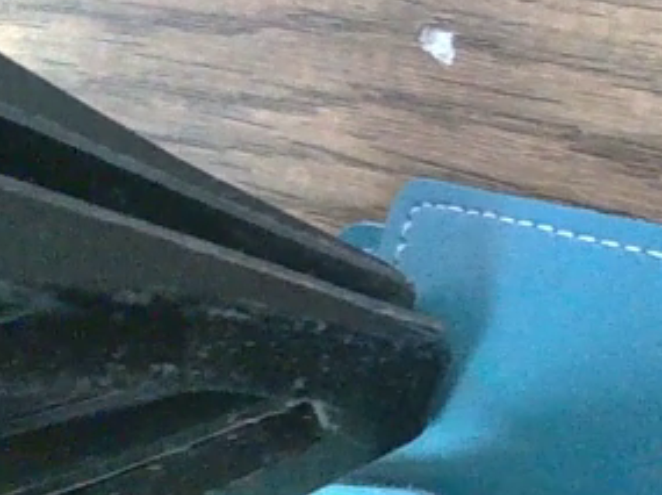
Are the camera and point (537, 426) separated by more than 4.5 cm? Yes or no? Yes.
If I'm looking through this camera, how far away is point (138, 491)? 9.8 cm.
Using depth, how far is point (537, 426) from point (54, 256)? 5.7 cm.
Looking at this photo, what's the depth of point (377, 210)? 13.6 cm.
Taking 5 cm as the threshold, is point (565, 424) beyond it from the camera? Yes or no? Yes.
